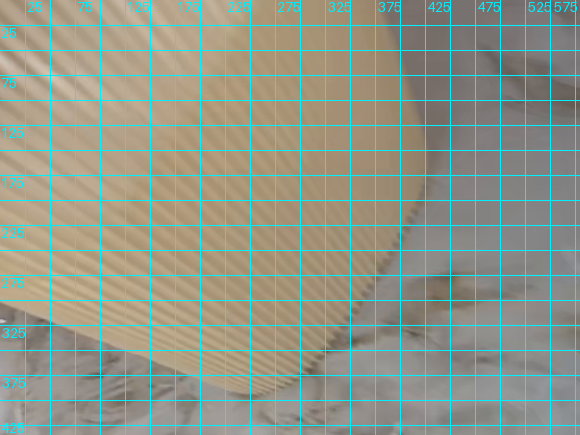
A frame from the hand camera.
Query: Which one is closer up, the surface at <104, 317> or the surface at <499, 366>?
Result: surface at <104, 317>
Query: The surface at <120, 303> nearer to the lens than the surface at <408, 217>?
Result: yes
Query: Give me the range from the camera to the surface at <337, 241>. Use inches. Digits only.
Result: 12.6
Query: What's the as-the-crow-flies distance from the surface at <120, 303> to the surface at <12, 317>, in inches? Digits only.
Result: 12.6
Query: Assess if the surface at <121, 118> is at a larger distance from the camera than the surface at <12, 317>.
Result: no
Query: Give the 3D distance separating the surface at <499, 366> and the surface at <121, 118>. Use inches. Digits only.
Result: 9.0
